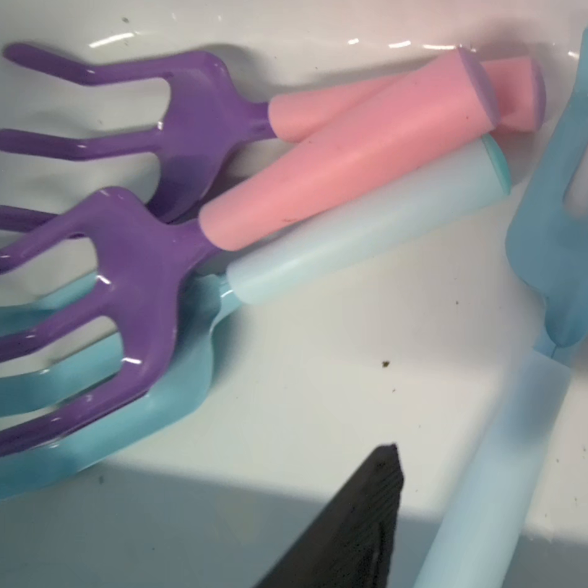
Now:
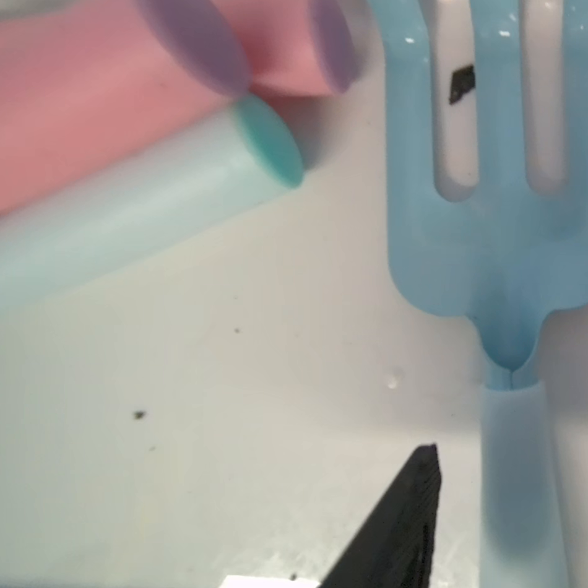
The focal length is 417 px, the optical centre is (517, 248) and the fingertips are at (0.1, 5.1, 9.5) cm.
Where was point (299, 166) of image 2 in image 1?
[509, 182]
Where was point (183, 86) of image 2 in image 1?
[478, 119]
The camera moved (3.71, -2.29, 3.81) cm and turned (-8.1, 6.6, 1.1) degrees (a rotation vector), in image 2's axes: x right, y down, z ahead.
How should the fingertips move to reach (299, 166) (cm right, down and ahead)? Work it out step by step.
In image 1: (509, 182)
Lens distortion: small
Corrected for the turn = (509, 182) rotated by (8.1, -6.6, -1.1) degrees = (458, 119)
Disparity in x = 458 - 299 = 159 px
Pixels from centre = 458 - 517 = -59 px
Depth = (focal length × move right - pixels from centre × move ahead) / disparity = (417 × 3.71 - (-59) × 3.81) / 159 = (1547.07 - (-224.79)) / 159 = 1771.86 / 159 = 11.1 cm
Right of the camera ≈ -5.8 cm
Down from the camera ≈ -2.0 cm
Offset = (right, down, depth) - fingertips = (-5.8, -2.0, 11.1) - (0.1, 5.1, 9.5) = (-5.9, -7.1, 1.6) cm
Between the fingers? no
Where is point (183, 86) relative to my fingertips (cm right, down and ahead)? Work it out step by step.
In image 1: (478, 119)
Lens distortion: small
Corrected for the turn = (478, 119) rotated by (8.1, -6.6, -1.1) degrees = (422, 49)
Disparity in x = 422 - 183 = 239 px
Pixels from centre = 422 - 517 = -95 px
Depth = (focal length × move right - pixels from centre × move ahead) / disparity = (417 × 3.71 - (-95) × 3.81) / 239 = (1547.07 - (-361.95)) / 239 = 1909.02 / 239 = 8.0 cm
Right of the camera ≈ -6.4 cm
Down from the camera ≈ -2.9 cm
Offset = (right, down, depth) - fingertips = (-6.4, -2.9, 8.0) - (0.1, 5.1, 9.5) = (-6.5, -8.0, -1.5) cm
Between the fingers? no
